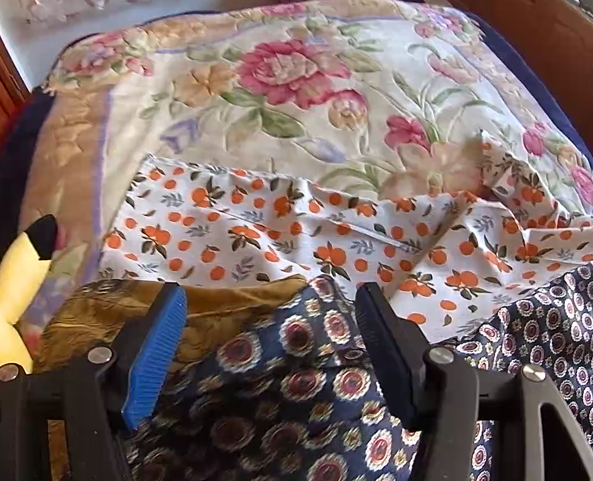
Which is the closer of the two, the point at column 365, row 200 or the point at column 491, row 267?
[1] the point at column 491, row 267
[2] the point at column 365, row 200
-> 1
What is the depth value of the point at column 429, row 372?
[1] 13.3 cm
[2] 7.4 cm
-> 2
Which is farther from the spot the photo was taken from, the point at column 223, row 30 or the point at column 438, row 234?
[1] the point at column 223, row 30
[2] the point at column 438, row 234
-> 1
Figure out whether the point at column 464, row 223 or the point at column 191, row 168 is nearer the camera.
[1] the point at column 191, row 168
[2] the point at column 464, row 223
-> 2
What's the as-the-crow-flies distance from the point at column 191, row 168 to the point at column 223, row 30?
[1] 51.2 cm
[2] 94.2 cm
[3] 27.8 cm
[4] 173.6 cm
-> 1
